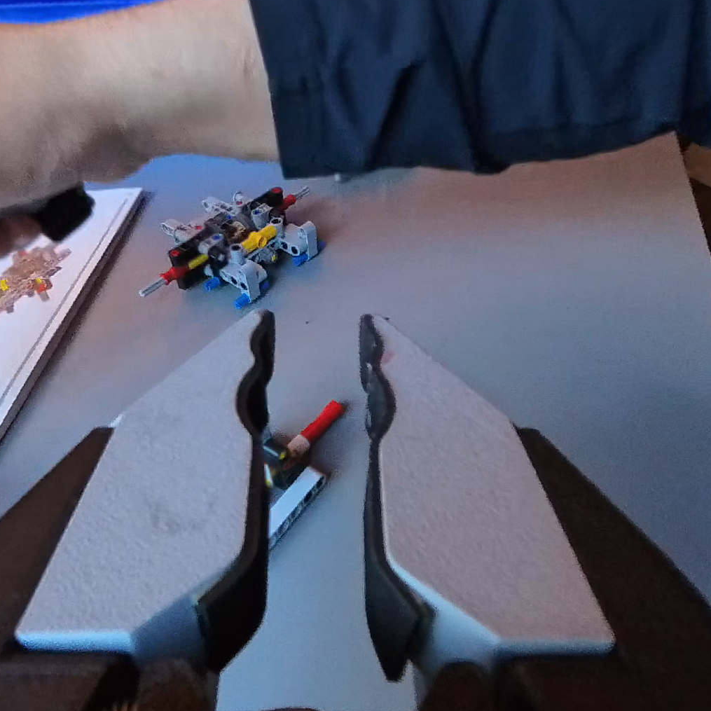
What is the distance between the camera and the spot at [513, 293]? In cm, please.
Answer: About 31.2 cm from the camera.
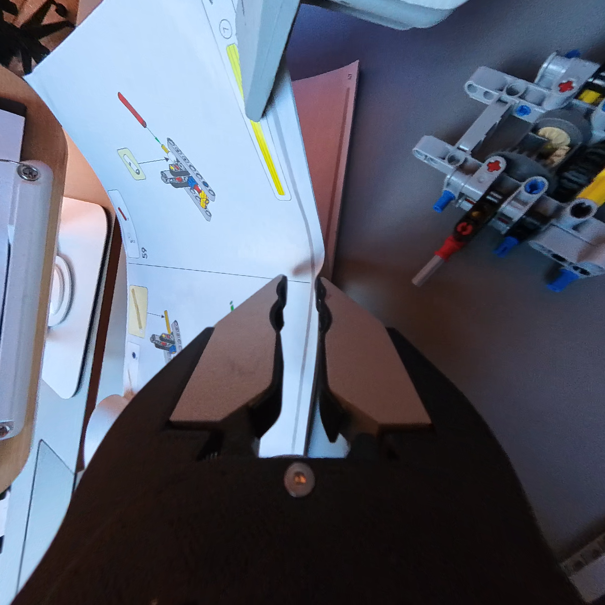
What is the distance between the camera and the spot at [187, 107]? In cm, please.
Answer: About 12.7 cm from the camera.
